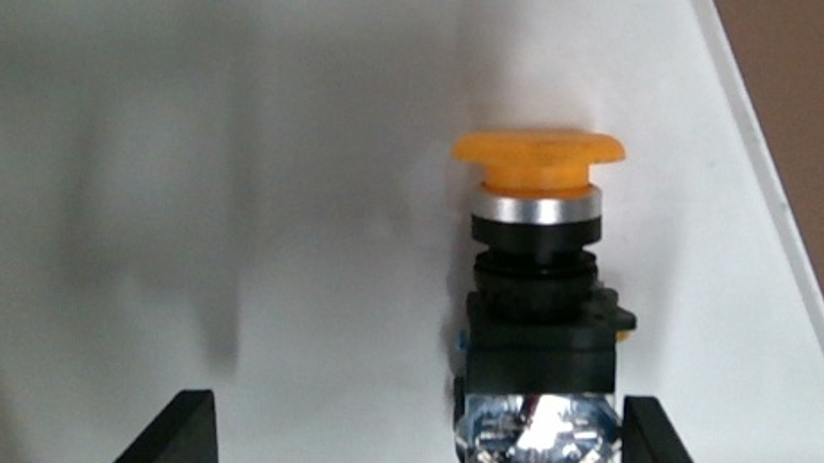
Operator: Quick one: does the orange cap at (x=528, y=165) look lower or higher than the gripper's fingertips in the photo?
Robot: higher
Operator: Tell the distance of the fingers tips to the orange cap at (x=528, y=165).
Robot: approx. 6.5 centimetres
